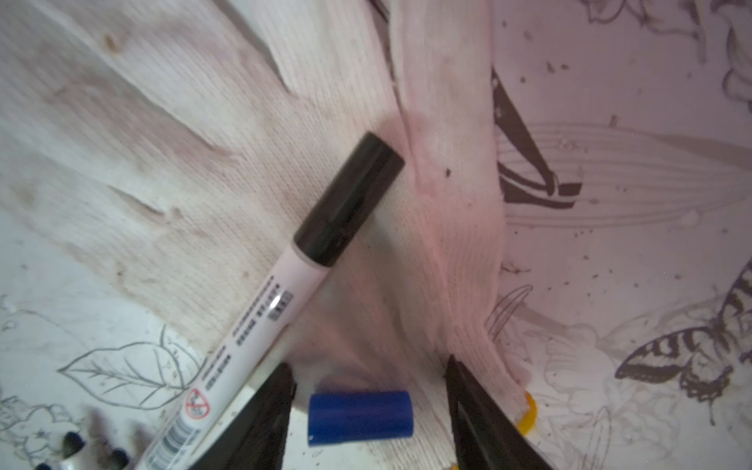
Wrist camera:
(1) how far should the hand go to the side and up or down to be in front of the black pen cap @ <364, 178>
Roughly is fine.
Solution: 0cm left, then 7cm up
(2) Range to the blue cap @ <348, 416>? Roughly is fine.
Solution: 9cm
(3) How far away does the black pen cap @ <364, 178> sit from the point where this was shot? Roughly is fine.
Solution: 7cm
